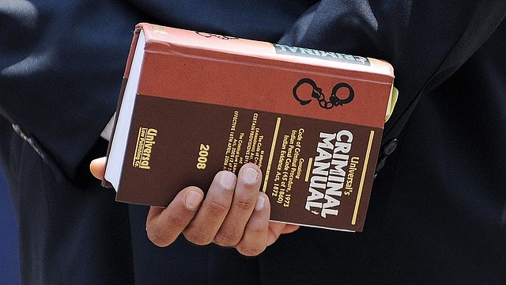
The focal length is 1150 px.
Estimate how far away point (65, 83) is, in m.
1.063
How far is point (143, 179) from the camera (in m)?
0.930
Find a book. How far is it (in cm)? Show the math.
Position in the image: (250, 123)
Edge pixels: (117, 108), (380, 139)
Size in pixels = √((380 - 117)² + (139 - 108)²) = 265 px
Real size ≈ 21.5 cm
Depth = focal length · real size / size in pixels = 1150 · 21.5 / 265 = 93.3 cm
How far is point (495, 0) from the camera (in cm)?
94.2
